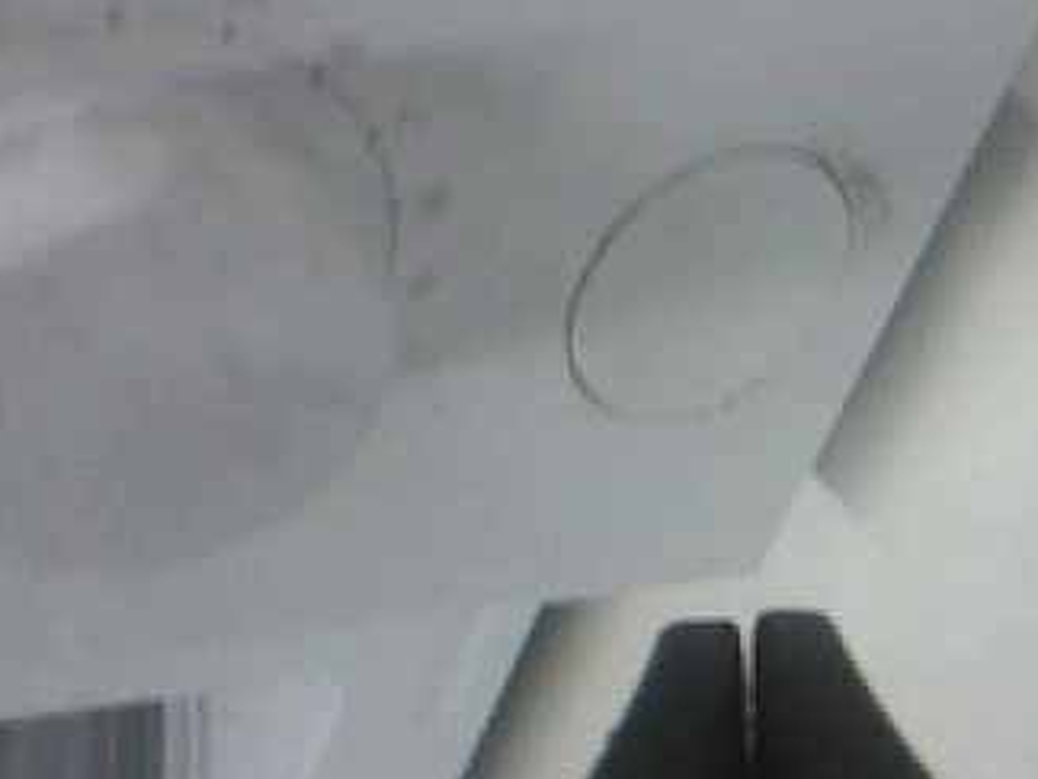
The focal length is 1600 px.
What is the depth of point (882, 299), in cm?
18.2
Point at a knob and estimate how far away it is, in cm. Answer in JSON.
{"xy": [123, 331], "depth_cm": 11.4}
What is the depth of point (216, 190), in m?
0.115
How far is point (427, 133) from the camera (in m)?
0.135
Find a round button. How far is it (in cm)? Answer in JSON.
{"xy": [709, 283], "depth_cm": 16.5}
